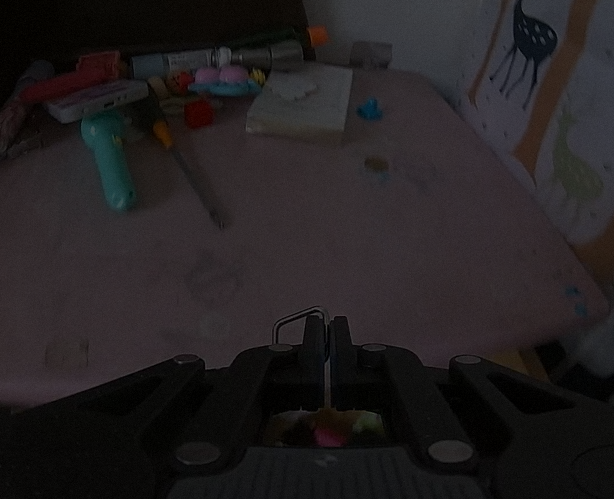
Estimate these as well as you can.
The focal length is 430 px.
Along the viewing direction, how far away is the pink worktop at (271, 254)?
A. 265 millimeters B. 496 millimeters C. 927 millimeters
A
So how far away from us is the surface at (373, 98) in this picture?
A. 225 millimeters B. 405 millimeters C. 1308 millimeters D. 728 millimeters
B
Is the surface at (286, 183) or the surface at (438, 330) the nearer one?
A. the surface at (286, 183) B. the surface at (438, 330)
B
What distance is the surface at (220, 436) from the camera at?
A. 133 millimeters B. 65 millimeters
B
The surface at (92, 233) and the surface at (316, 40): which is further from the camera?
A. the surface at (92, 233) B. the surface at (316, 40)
B
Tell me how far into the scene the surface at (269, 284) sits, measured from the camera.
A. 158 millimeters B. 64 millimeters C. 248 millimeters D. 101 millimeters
C
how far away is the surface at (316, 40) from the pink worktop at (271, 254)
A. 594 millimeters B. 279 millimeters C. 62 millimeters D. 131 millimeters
B
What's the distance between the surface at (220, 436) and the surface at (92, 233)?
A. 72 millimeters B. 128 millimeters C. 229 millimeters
C
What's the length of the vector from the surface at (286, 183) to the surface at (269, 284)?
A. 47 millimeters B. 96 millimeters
B
